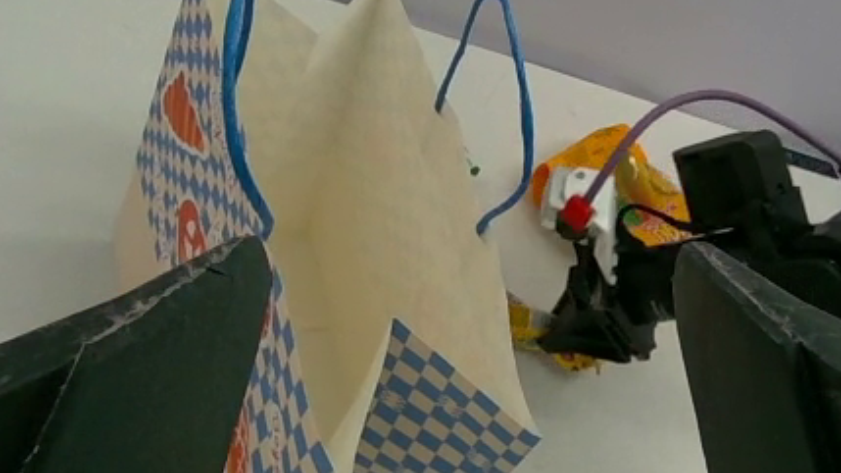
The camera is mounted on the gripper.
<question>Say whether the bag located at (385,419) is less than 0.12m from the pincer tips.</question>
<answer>No.</answer>
